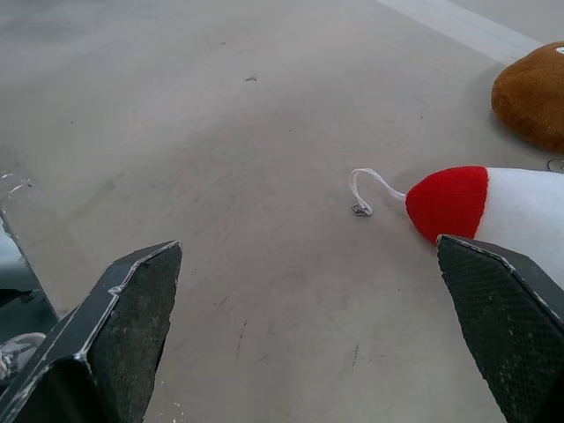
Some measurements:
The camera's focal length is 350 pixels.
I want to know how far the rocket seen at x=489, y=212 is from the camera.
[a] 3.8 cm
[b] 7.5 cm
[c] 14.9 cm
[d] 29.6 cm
c
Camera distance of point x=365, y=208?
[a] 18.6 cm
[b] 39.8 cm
a
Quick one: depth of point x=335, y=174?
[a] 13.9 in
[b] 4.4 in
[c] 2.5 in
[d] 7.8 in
d
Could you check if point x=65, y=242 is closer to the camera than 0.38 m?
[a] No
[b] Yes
b
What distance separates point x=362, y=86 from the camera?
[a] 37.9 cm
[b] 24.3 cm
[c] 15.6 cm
b
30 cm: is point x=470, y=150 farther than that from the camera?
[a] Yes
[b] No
b
